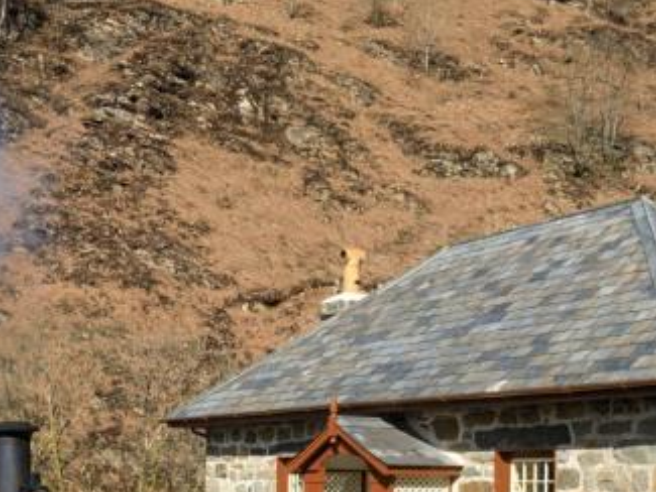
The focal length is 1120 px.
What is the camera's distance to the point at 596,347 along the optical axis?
492 inches

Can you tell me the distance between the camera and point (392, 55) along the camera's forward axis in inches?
2350

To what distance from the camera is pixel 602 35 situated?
65.3 m

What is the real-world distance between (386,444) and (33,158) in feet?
106

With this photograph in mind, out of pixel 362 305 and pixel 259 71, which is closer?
pixel 362 305

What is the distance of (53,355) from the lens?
30736 millimetres

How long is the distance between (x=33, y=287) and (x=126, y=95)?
45.8ft

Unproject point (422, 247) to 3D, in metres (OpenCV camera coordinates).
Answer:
(3.50, 0.08, 43.00)

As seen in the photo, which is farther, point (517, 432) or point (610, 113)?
point (610, 113)

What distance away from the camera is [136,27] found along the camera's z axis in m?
53.2

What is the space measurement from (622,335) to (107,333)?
23.3 metres

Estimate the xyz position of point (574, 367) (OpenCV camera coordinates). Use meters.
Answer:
(2.61, 1.32, 12.26)

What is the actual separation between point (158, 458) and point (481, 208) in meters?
25.3

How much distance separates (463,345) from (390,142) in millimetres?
36709

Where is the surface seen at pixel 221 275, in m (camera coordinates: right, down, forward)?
(-3.76, 1.03, 38.64)

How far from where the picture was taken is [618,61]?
2450 inches

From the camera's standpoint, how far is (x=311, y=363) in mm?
16554

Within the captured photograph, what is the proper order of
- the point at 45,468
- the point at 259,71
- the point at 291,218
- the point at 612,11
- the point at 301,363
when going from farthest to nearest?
the point at 612,11, the point at 259,71, the point at 291,218, the point at 45,468, the point at 301,363

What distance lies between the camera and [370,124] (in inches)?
2031

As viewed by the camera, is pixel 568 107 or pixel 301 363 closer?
pixel 301 363

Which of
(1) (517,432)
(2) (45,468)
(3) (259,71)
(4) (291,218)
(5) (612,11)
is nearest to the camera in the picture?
(1) (517,432)

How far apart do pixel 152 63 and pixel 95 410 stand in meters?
23.3

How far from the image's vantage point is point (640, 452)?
11.7 m
